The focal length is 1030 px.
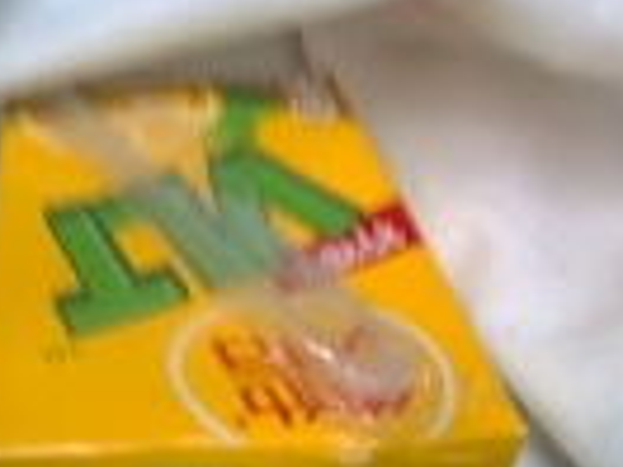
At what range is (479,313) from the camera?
0.20 m

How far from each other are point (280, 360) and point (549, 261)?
10.2 cm

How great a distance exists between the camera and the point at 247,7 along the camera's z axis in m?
0.19

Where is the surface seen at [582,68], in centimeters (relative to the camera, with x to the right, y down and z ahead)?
(5.4, -3.3, 22.0)

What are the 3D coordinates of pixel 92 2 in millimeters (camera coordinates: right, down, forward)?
(-40, -42, 186)

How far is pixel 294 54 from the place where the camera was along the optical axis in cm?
20.3

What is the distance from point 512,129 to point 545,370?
0.07 meters

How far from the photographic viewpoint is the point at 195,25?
18.6 cm

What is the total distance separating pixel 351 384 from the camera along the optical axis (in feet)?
0.41

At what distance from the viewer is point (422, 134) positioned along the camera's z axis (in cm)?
23.6

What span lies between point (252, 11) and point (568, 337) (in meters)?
0.08

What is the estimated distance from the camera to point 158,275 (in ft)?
0.43

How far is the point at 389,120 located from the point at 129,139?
0.08m

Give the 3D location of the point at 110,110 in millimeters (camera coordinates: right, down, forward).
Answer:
(-36, -22, 181)

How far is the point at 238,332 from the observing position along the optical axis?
0.386 feet

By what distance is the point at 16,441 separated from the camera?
0.368 ft
